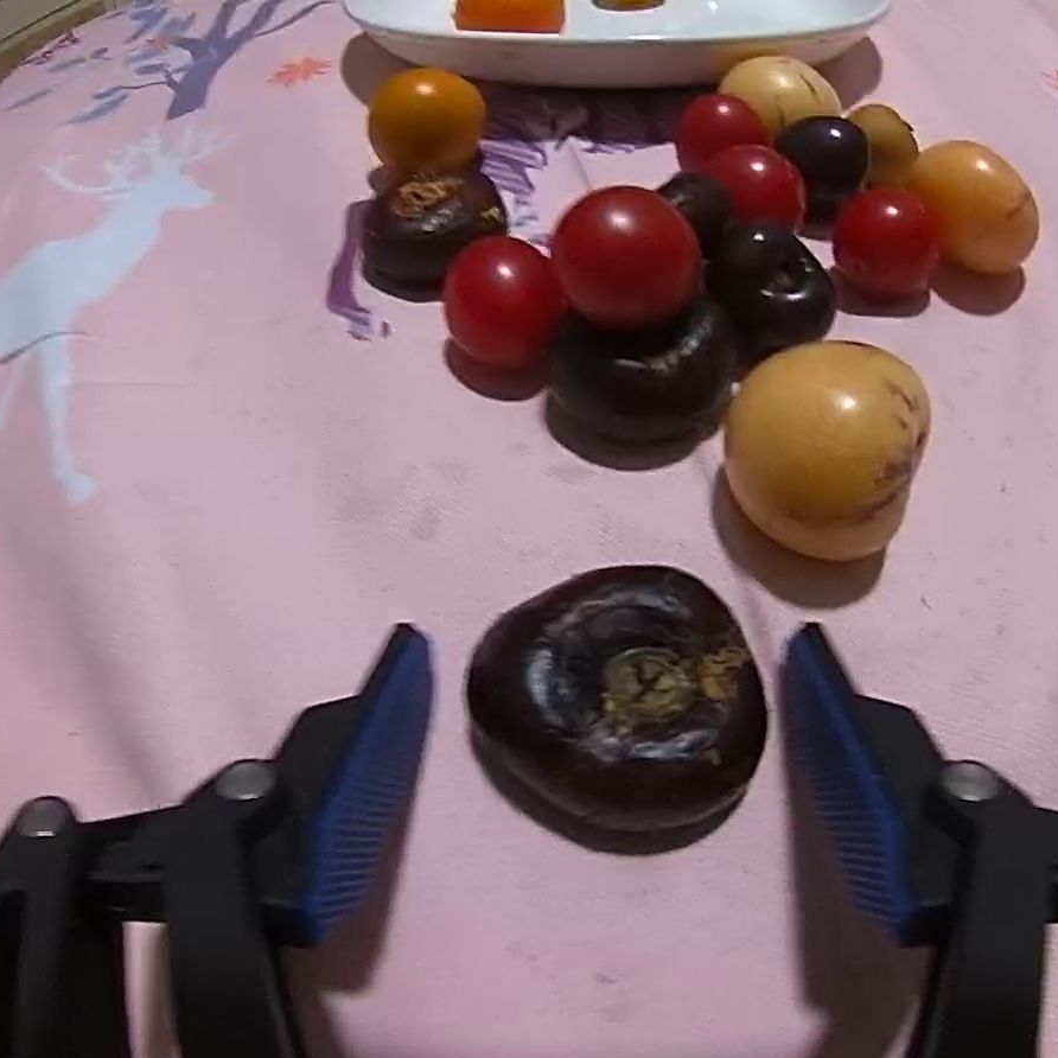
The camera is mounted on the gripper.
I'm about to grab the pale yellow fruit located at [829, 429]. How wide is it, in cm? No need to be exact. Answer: 3 centimetres
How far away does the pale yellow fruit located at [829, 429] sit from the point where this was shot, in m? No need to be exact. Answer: 0.12 metres
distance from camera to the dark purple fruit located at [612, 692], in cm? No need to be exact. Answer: 10 centimetres
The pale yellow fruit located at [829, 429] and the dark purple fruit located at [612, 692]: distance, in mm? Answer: 54 millimetres
